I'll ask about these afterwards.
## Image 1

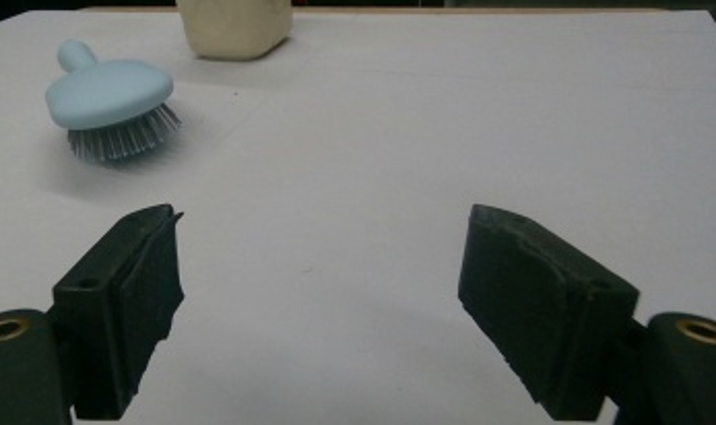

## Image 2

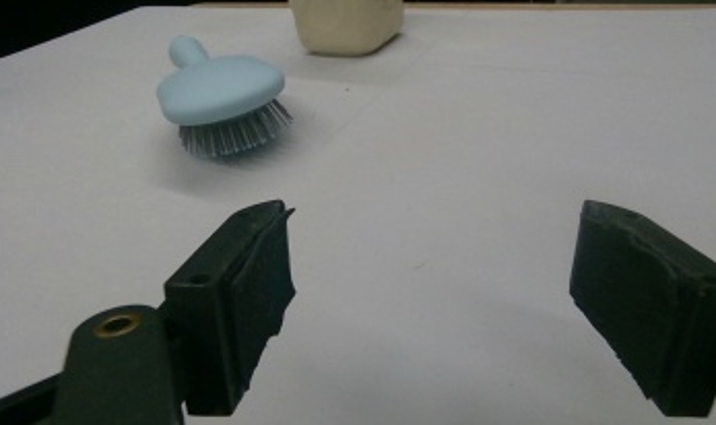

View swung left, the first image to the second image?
yes

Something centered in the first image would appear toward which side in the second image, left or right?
right

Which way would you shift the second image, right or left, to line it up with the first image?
left

